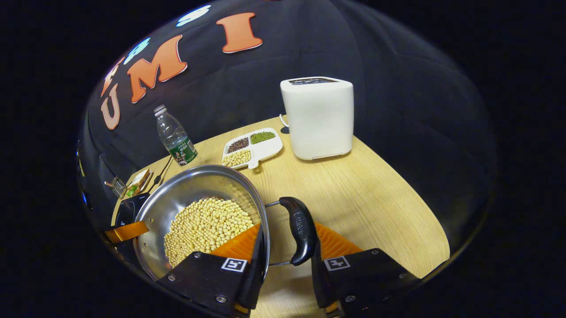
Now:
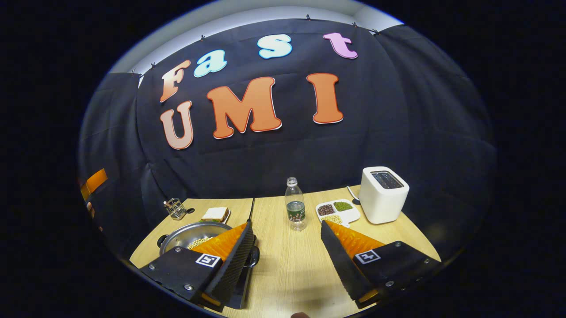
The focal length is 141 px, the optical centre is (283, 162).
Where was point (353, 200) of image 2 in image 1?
[282, 129]
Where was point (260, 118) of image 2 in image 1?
[166, 68]
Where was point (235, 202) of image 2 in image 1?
[161, 161]
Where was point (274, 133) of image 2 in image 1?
[182, 76]
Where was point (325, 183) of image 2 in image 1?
[251, 118]
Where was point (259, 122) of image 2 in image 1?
[166, 72]
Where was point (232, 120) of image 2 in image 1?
[144, 81]
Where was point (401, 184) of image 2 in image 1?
[342, 81]
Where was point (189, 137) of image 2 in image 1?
[117, 113]
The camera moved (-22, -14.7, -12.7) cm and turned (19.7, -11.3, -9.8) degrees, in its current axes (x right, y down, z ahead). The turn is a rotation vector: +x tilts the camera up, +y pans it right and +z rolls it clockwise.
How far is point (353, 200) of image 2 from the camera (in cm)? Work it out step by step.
Same point in image 1: (282, 129)
Lens distortion: too large to triangulate
Depth by eye ≈ 52.7 cm
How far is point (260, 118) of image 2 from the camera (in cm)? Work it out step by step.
Same point in image 1: (166, 68)
Lens distortion: too large to triangulate
Depth by eye ≈ 59.4 cm
